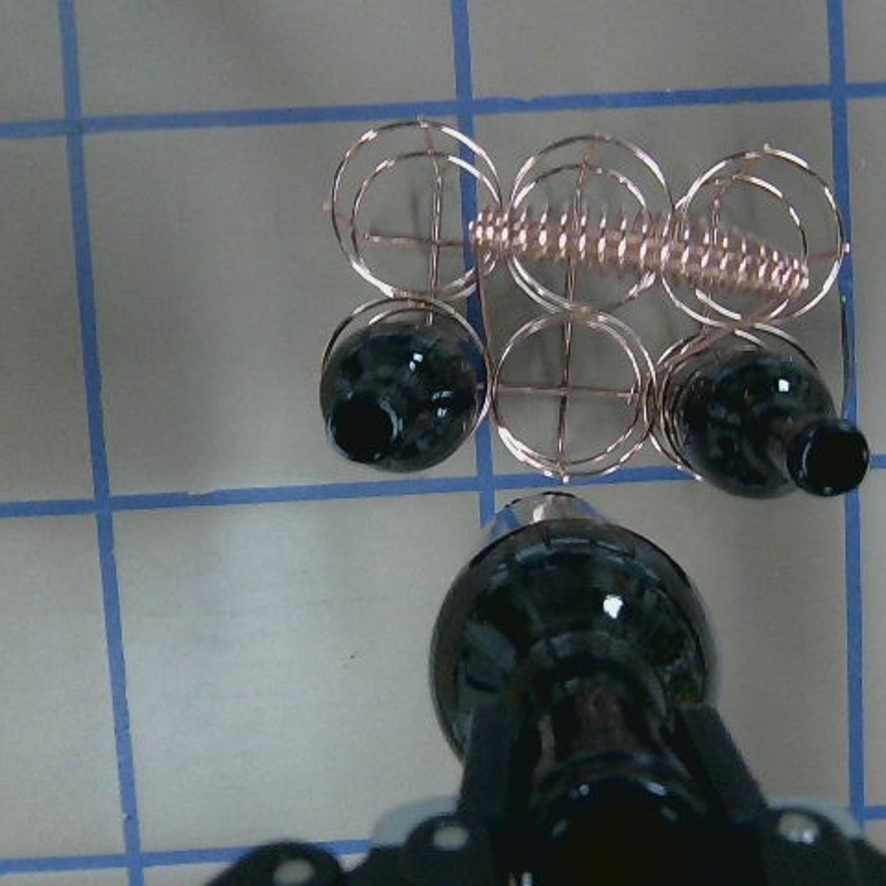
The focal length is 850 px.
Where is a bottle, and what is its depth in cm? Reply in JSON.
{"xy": [752, 419], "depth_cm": 35.2}
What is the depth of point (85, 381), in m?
0.533
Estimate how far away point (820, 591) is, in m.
0.555
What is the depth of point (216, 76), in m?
0.522
